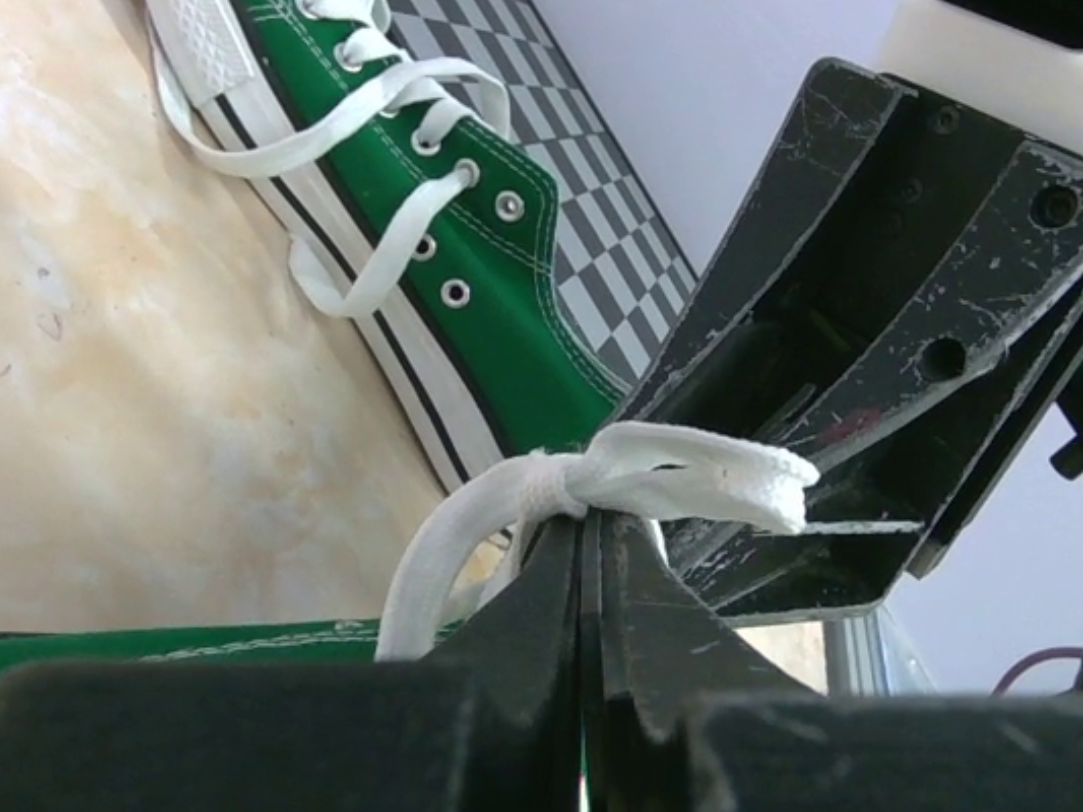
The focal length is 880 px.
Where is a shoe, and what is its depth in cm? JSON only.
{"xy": [413, 201], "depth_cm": 26.3}
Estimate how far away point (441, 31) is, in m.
0.439
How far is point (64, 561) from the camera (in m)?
0.170
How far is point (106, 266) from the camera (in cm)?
21.2
